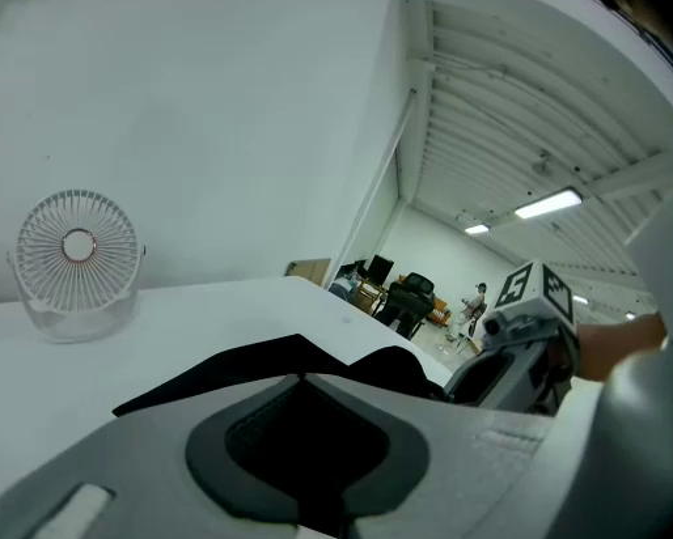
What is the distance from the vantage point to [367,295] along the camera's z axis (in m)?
2.59

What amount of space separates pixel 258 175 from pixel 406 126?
241.3 cm

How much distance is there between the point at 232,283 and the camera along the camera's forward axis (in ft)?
1.48

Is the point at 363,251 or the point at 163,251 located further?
the point at 363,251

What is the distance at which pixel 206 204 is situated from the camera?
0.42 metres

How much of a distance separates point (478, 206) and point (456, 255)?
135.5cm

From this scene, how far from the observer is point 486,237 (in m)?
4.30

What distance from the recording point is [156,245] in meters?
0.34

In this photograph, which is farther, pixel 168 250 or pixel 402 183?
pixel 402 183

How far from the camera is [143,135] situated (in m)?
0.21

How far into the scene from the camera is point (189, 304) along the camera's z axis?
302 millimetres

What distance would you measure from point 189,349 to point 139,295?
0.16 meters

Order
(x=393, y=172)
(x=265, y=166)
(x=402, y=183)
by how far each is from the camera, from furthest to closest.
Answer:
1. (x=402, y=183)
2. (x=393, y=172)
3. (x=265, y=166)

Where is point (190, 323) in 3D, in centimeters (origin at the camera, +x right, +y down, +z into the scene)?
(-23.6, 8.9, 26.2)

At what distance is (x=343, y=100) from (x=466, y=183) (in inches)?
129.20

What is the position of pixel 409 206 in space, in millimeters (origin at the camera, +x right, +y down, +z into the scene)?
(1825, -1572, 4799)

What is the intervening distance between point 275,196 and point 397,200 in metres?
4.56

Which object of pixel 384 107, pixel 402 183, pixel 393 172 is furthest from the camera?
pixel 402 183

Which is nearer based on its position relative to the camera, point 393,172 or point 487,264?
point 393,172

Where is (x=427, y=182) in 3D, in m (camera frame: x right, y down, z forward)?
(1.882, -1.761, 3.799)

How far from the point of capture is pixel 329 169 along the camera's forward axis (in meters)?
0.91

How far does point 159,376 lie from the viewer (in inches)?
6.24

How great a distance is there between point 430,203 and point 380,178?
3590 mm
